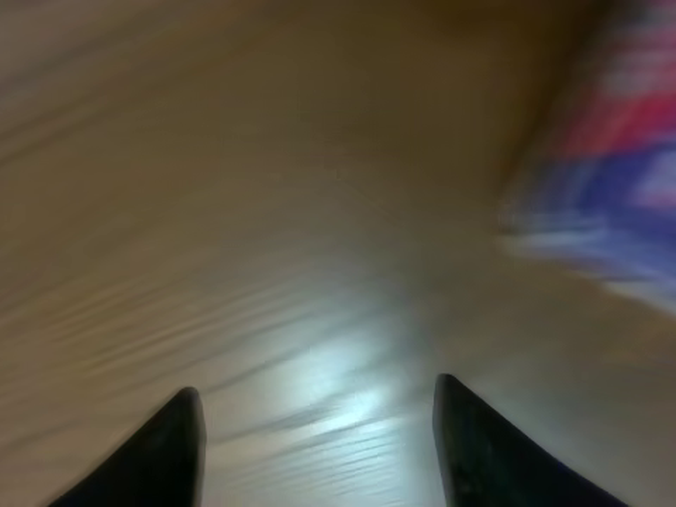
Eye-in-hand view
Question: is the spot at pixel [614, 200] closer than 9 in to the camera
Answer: yep

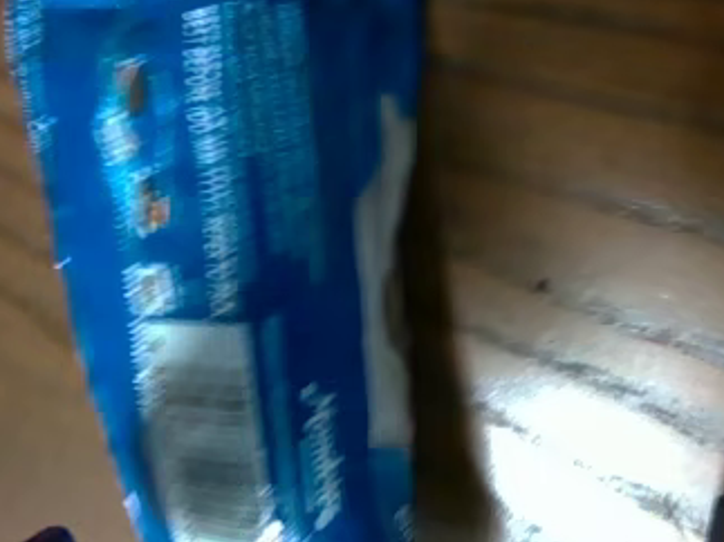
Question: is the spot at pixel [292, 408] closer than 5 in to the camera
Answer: yep

